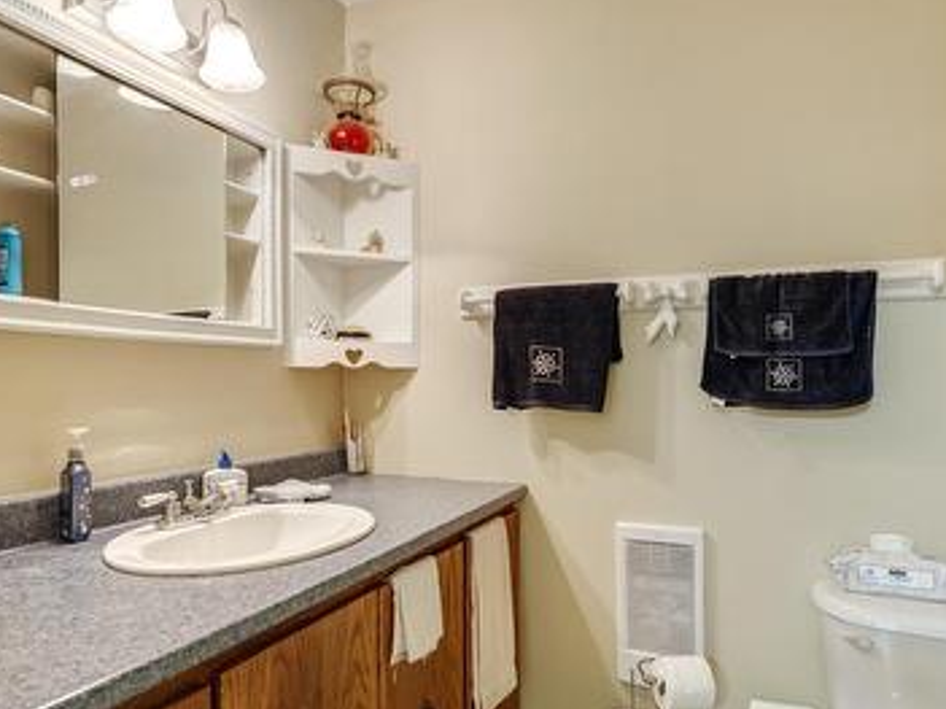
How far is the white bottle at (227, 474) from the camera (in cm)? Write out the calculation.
Opposite edges: (225, 448), (225, 505)
Physical size ≈ 13.3 cm
Size in pixels = 505 - 448 = 57 px
Focal length ≈ 620 px
Distance from the camera = focal length * physical size / size in pixels = 620 * 13.3 / 57 = 144.7 cm
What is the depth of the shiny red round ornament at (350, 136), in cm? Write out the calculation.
Opposite edges: (324, 138), (375, 138)
Physical size ≈ 15.4 cm
Size in pixels = 375 - 324 = 51 px
Distance from the camera = focal length * physical size / size in pixels = 620 * 15.4 / 51 = 187.2 cm
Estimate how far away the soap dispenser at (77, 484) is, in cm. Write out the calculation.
Opposite edges: (75, 427), (75, 543)
Physical size ≈ 22.6 cm
Size in pixels = 543 - 427 = 116 px
Distance from the camera = focal length * physical size / size in pixels = 620 * 22.6 / 116 = 120.8 cm
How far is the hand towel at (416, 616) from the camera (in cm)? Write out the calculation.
Opposite edges: (417, 561), (416, 663)
Physical size ≈ 20.5 cm
Size in pixels = sqrt((417 - 416)^2 + (663 - 561)^2) = 102 px
Distance from the camera = focal length * physical size / size in pixels = 620 * 20.5 / 102 = 124.6 cm
